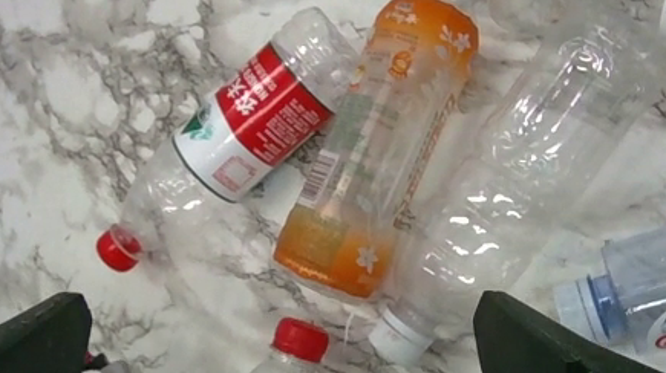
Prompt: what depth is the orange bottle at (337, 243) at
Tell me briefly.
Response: Close to 36.5 cm.

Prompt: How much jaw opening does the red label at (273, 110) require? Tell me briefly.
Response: 5.2 cm, roughly.

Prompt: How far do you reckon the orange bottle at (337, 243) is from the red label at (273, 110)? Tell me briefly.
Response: I get 9.9 cm.

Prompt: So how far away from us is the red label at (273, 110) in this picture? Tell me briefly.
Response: Close to 40.9 cm.

